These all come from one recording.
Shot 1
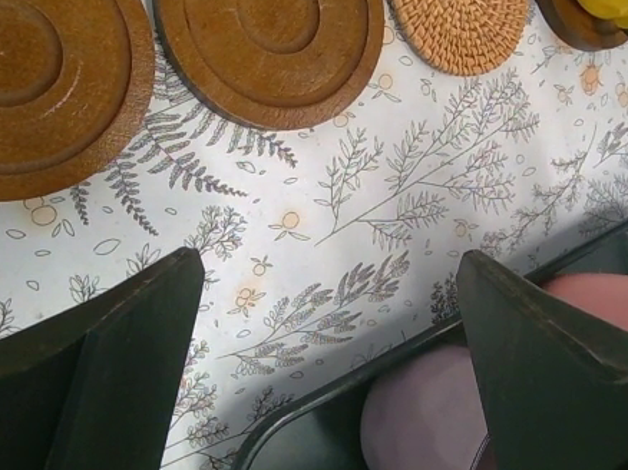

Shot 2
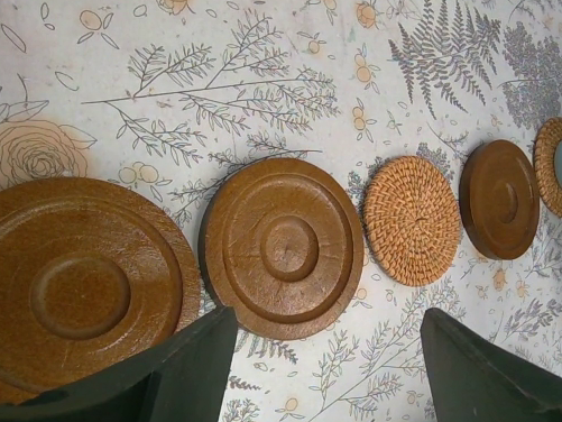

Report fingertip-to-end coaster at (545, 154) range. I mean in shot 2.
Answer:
38.7 cm.
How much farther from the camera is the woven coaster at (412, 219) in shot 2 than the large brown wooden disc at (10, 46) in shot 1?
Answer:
12.6 cm.
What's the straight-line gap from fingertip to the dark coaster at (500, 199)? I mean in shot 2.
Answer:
30.0 cm.
